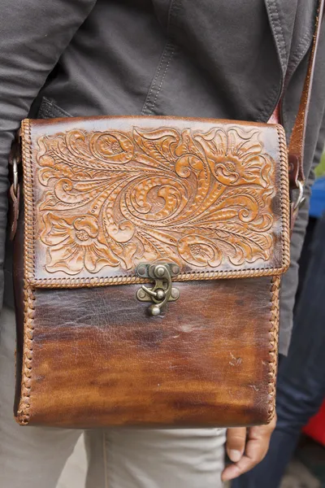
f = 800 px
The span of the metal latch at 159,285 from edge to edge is 4 centimeters.
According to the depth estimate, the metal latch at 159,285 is 76 centimeters from the camera.
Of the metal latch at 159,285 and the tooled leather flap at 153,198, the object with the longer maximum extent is the tooled leather flap.
